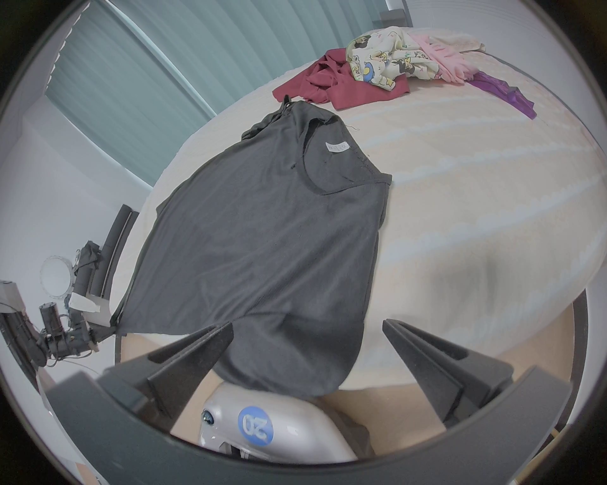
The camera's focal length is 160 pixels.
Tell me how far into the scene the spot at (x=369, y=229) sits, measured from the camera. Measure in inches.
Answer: approx. 5.5 in
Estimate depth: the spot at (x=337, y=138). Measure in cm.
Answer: approx. 21.1 cm
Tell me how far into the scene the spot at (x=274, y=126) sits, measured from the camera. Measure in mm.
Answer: approx. 293 mm
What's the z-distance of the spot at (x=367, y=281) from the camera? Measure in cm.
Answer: approx. 12.1 cm
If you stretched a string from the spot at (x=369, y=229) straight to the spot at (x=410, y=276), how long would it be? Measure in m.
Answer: approx. 0.052 m
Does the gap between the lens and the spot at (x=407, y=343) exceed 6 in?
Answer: nope
